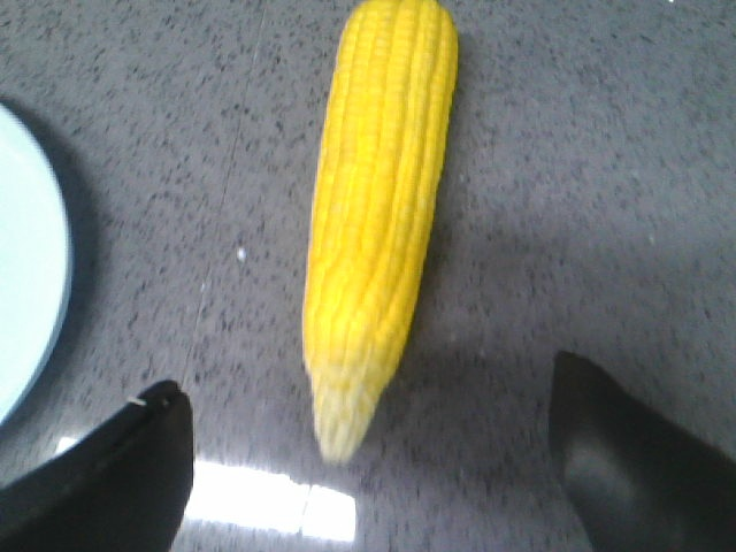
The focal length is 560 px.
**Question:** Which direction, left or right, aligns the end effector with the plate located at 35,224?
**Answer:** left

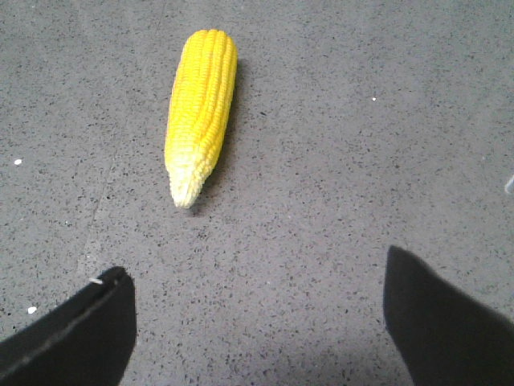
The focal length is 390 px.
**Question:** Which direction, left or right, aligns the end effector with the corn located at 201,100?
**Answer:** left

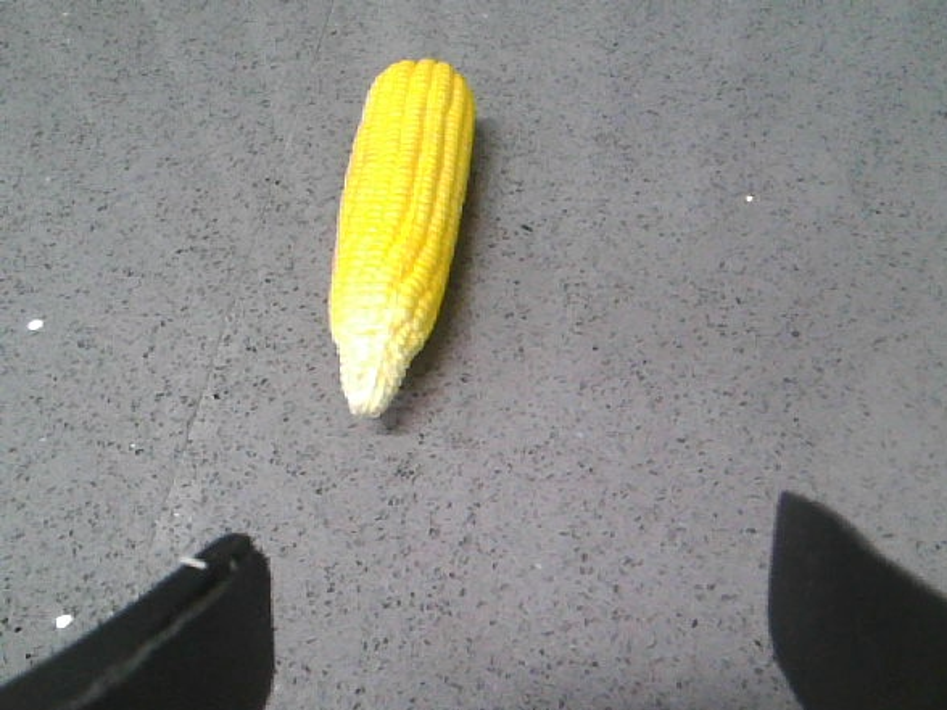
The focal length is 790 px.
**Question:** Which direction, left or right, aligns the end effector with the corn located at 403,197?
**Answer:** left

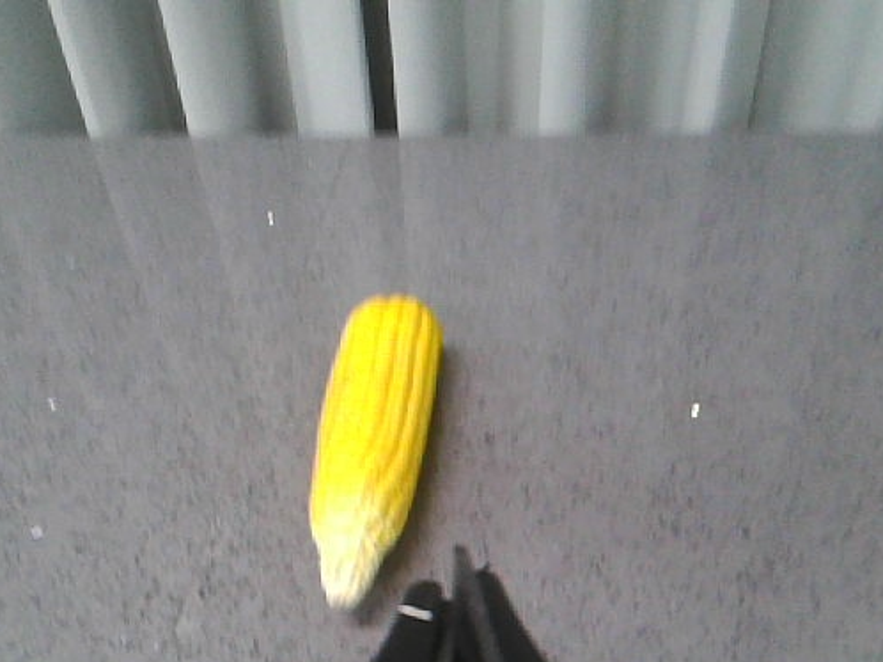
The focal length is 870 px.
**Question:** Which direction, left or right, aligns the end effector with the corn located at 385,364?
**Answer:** left

